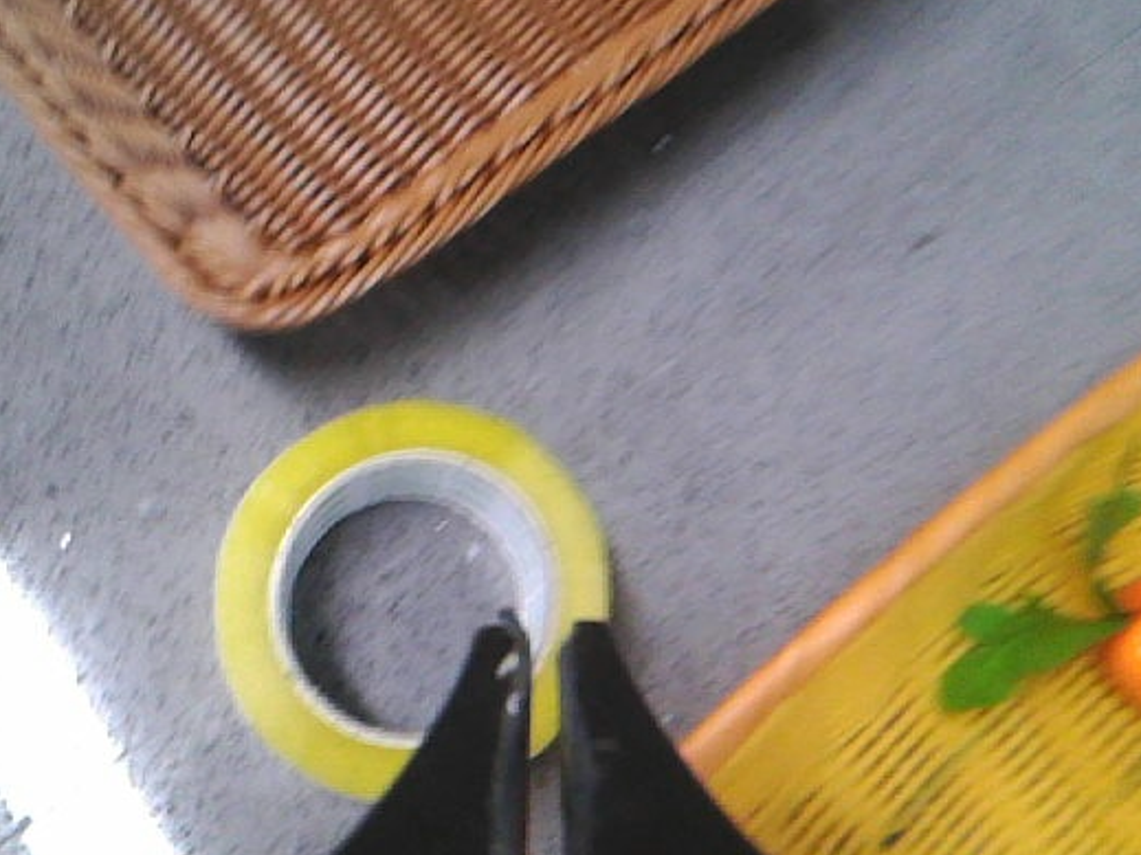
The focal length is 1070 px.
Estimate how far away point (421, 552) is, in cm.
35.5
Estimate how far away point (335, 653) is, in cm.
34.0
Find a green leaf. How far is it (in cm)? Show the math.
Position in the image: (1120, 508)
Endpoints: (1086, 543), (1136, 487)
Span in pixels = √((1136 - 1086)² + (543 - 487)²) = 75 px
Real span ≈ 2.4 cm
Distance = focal length · real span / span in pixels = 1070 · 2.4 / 75 = 34.2 cm
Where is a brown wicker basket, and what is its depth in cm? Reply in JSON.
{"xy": [293, 93], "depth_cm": 38.1}
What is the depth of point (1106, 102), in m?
0.46
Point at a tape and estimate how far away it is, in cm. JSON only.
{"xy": [449, 456], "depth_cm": 31.8}
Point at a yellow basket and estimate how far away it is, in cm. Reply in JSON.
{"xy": [1045, 827], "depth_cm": 35.4}
